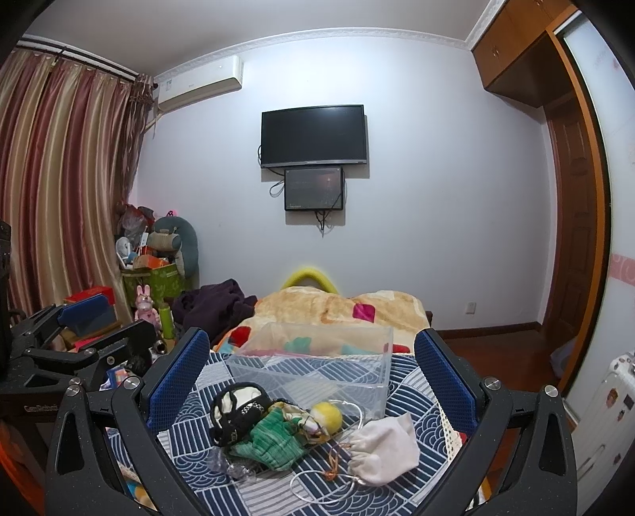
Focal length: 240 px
<question>Depth of the white drawstring pouch at (383,447) from the viewer (m)?</question>
<answer>0.21</answer>
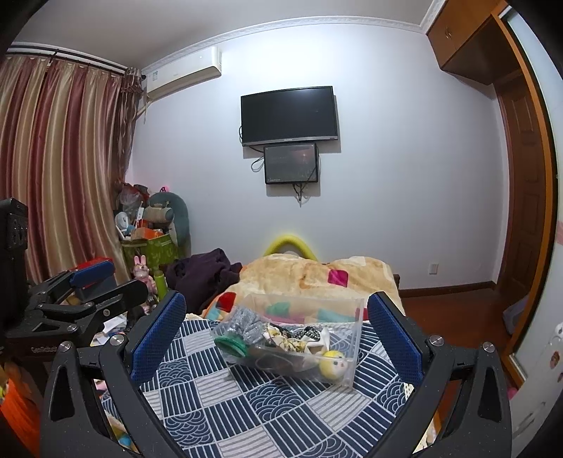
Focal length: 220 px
<question>Depth of the yellow plush ball at (333,365) from the viewer (m)?</question>
<answer>0.26</answer>
